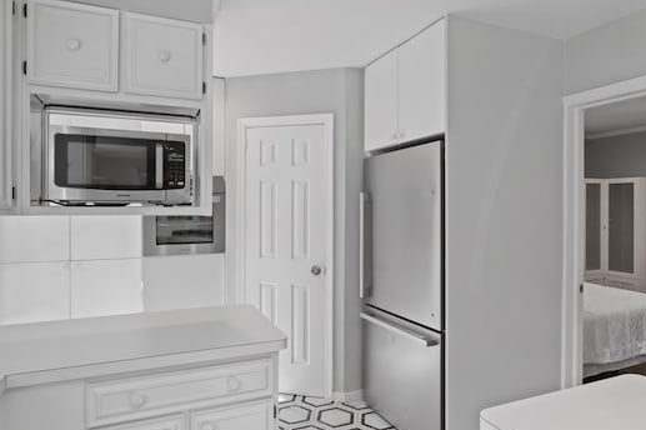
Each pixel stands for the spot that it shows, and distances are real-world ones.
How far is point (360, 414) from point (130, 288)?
1.96m

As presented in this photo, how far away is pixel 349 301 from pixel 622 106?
3.22m

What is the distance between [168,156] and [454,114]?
1458mm

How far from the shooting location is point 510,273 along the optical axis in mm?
2479

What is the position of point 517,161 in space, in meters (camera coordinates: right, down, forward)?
(1.10, -0.30, 2.51)

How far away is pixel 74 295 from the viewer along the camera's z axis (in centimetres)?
323

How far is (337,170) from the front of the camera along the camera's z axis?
3.17 meters

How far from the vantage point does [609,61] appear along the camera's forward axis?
2416mm

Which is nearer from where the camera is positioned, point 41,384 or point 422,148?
point 41,384

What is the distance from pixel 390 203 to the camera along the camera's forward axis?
2794 millimetres

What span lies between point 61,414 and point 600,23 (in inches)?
121

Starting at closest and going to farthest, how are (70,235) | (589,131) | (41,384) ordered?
(41,384) → (70,235) → (589,131)

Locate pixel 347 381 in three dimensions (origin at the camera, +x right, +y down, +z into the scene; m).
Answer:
(0.18, 1.21, 3.18)

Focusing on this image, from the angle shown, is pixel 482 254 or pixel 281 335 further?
pixel 482 254

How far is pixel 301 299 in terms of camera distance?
3.26m

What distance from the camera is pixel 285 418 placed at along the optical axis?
9.53 ft

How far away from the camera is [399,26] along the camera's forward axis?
2.45 metres

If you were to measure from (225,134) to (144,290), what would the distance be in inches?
51.2

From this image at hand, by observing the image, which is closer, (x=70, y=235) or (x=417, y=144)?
(x=417, y=144)

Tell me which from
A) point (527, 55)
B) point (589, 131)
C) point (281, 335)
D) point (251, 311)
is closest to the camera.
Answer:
point (281, 335)

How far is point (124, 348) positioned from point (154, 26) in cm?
131

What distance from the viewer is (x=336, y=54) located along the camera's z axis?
287cm

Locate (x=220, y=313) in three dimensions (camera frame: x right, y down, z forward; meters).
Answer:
(-0.49, 0.47, 2.09)
